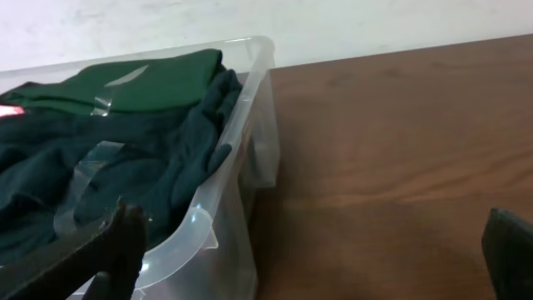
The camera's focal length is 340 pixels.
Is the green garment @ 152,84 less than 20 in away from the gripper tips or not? yes
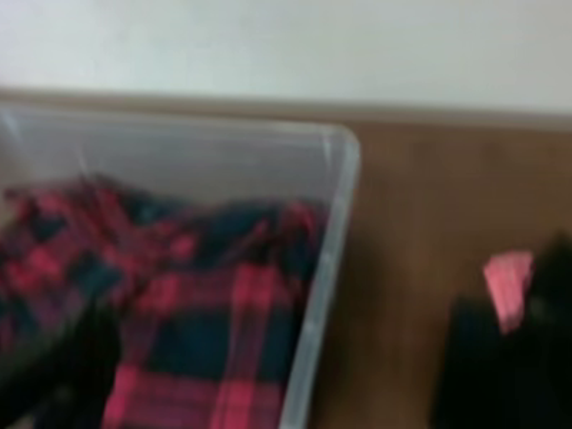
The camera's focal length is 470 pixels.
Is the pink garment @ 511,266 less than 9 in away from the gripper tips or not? no
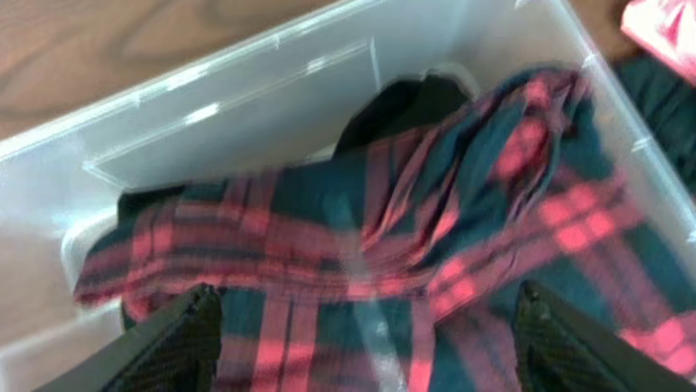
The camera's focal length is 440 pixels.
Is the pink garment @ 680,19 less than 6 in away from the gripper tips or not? no
